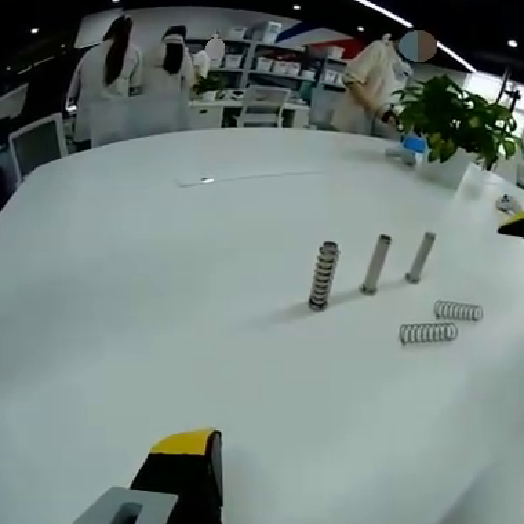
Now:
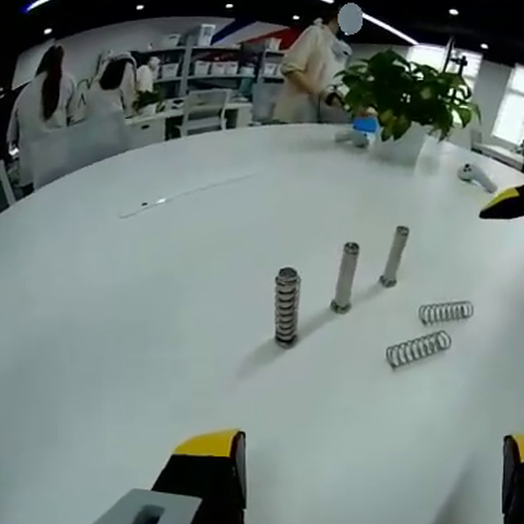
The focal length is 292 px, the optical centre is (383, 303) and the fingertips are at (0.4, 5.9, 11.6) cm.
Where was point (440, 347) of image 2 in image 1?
[447, 336]
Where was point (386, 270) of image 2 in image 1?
[412, 269]
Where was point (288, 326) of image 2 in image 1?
[323, 291]
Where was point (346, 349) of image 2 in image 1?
[367, 322]
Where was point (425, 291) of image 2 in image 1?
[444, 293]
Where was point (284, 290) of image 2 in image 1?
[325, 258]
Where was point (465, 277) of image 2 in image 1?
[482, 288]
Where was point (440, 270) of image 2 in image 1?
[462, 280]
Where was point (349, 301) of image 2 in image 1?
[376, 285]
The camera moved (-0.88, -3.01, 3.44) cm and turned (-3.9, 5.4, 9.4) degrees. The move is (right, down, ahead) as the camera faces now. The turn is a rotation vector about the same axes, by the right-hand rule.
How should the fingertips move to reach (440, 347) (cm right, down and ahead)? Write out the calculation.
Same point in image 1: (447, 336)
Lens distortion: small
Corrected for the turn = (447, 336) rotated by (3.9, -5.4, -9.4) degrees = (421, 307)
Disparity in y = 307 − 347 = -40 px
Pixels from centre = 307 − 303 = 4 px
Depth = (focal length × move down − pixels from centre × move ahead) ÷ disparity = (292 × (-3.01) − 4 × 3.44) ÷ (-40) = (-878.92 − 13.76) ÷ (-40) = -892.68 ÷ (-40) = 22.3 cm
Right of the camera ≈ 4.5 cm
Down from the camera ≈ 3.4 cm
Offset = (right, down, depth) − fingertips = (4.5, 3.4, 22.3) − (0.4, 5.9, 11.6) = (4.1, -2.5, 10.7) cm
Would the fingertips close on that exact spot? no
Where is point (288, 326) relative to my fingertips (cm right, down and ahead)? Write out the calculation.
Same point in image 1: (323, 291)
Lens distortion: small
Corrected for the turn = (323, 291) rotated by (3.9, -5.4, -9.4) degrees = (291, 283)
Disparity in y = 283 − 326 = -43 px
Pixels from centre = 283 − 303 = -20 px
Depth = (focal length × move down − pixels from centre × move ahead) ÷ disparity = (292 × (-3.01) − (-20) × 3.44) ÷ (-43) = (-878.92 − (-68.8)) ÷ (-43) = -810.12 ÷ (-43) = 18.8 cm
Right of the camera ≈ -6.3 cm
Down from the camera ≈ 1.5 cm
Offset = (right, down, depth) − fingertips = (-6.3, 1.5, 18.8) − (0.4, 5.9, 11.6) = (-6.7, -4.4, 7.2) cm
Would the fingertips close on that exact spot? no
